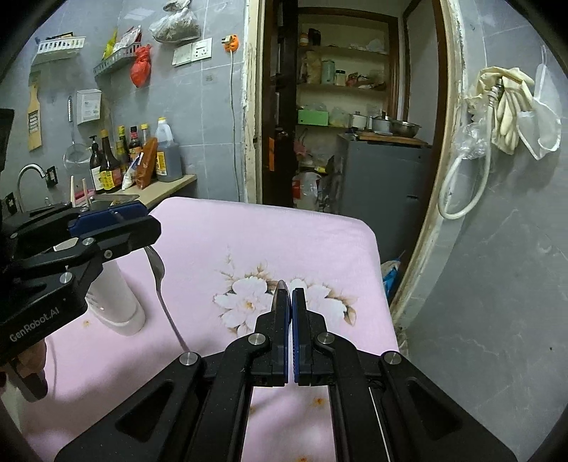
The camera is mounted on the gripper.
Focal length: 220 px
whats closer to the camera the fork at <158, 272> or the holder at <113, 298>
fork
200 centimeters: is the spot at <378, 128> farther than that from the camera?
no
